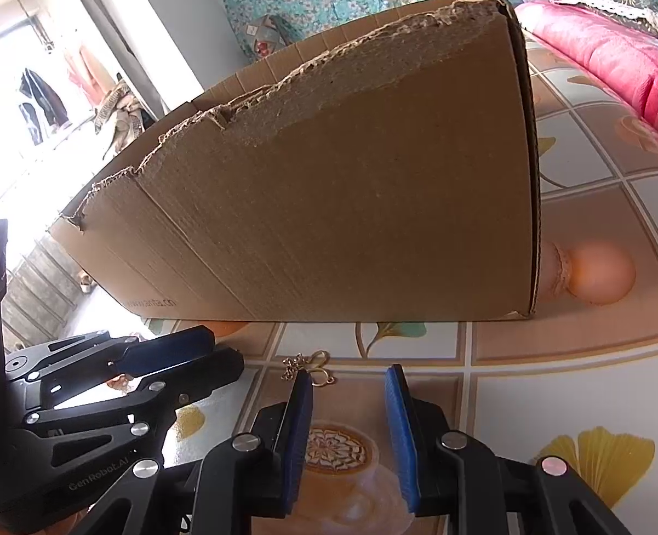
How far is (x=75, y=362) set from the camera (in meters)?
0.133

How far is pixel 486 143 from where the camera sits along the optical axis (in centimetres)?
7.4

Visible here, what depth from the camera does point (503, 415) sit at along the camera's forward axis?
98mm

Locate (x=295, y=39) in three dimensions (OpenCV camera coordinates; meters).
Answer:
(-0.222, -1.418, 1.733)

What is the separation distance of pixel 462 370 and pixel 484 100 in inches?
3.79

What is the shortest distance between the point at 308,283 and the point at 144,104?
2.053m

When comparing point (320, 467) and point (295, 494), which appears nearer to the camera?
point (295, 494)

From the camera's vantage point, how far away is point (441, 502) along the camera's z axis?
0.196 feet

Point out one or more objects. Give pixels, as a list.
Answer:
- gold pendant [314, 365]

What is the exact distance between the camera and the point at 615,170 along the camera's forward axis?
5.31 inches

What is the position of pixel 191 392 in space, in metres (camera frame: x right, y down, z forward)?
(-0.064, 0.056, 0.139)

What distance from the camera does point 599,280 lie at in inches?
4.27

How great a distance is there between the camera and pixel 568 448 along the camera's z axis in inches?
3.04

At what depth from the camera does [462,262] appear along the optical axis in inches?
4.24

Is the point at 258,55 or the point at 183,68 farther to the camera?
the point at 258,55

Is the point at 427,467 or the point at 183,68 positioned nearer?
the point at 427,467

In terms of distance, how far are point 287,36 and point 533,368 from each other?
221.0 cm

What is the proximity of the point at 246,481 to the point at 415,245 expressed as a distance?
8.6cm
